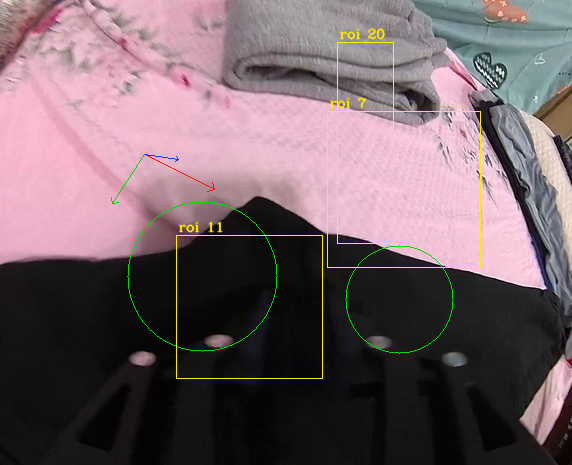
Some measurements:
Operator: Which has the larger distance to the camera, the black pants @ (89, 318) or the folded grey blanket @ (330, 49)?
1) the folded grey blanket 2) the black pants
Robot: 1
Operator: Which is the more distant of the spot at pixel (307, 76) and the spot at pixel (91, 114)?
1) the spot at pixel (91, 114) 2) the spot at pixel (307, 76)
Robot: 2
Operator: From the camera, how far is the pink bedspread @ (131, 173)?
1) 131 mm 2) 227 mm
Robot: 1
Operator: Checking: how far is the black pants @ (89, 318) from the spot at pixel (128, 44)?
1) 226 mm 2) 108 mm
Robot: 1
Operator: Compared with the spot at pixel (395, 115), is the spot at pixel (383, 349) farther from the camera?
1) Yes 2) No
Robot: 2
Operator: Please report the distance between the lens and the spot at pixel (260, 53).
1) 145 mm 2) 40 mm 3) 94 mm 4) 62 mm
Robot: 1
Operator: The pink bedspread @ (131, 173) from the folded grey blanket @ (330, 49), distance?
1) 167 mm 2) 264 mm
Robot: 1
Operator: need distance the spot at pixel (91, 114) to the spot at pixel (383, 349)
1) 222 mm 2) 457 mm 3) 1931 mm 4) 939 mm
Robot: 1
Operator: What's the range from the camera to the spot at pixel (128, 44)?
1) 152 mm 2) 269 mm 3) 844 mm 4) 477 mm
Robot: 1
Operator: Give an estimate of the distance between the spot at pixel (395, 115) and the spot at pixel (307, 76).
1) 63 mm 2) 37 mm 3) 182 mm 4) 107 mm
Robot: 4
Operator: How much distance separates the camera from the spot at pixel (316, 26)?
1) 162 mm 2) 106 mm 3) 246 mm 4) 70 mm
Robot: 1
